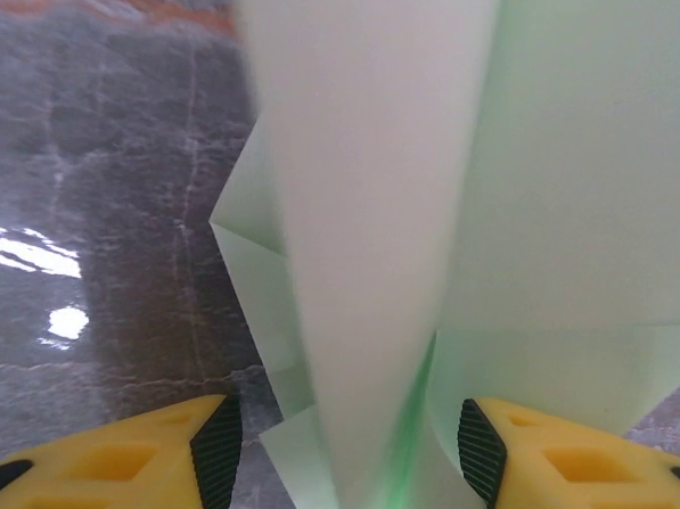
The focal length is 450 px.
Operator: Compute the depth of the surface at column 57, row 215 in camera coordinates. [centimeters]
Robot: 8
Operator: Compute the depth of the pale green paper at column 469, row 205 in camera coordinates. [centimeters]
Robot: 9
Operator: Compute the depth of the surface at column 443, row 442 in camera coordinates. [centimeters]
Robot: 11
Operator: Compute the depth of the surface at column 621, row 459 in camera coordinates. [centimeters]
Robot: 6
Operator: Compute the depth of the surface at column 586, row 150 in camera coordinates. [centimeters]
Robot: 9
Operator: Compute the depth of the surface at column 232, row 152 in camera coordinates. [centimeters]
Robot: 8
